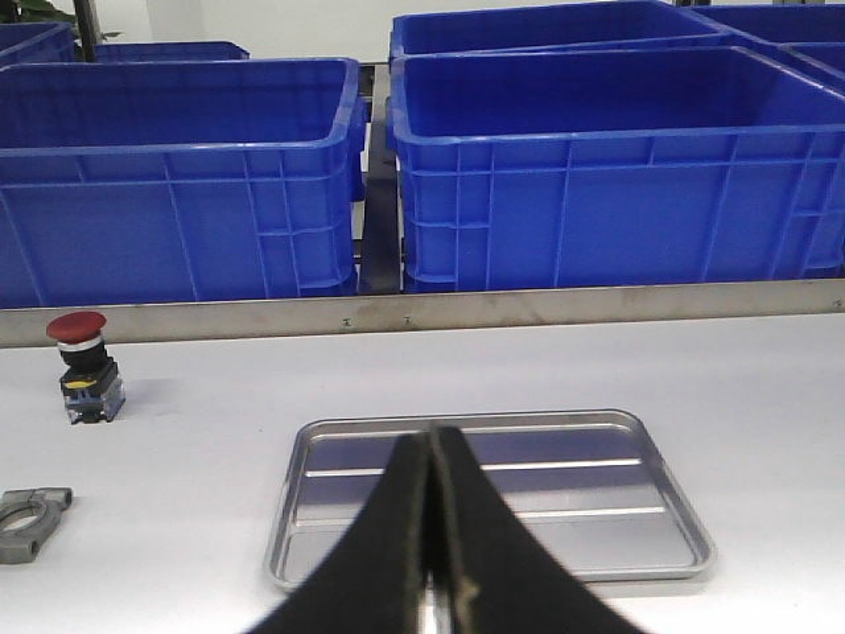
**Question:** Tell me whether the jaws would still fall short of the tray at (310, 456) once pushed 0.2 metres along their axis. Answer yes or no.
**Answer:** yes

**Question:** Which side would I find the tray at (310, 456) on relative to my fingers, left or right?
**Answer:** left

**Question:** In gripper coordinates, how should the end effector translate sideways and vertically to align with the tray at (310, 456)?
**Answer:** left: 0.077 metres, down: 0.179 metres

